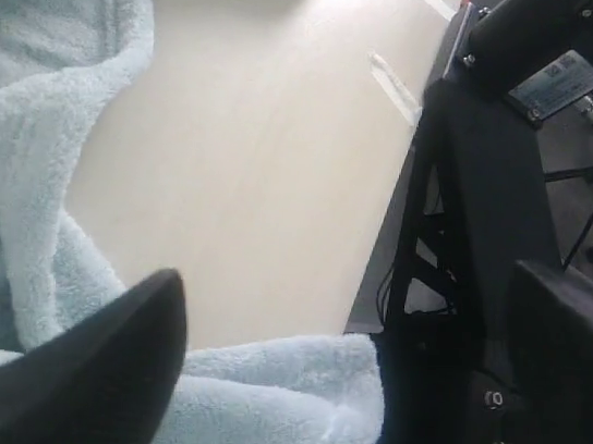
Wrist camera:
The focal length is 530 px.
what in-plane offset gets the end effector aligned with the towel at (x=263, y=407) in the wrist cam view 37 mm to the left; 97 mm down
How far back from the lens is the towel at (x=263, y=407)? ~229 mm
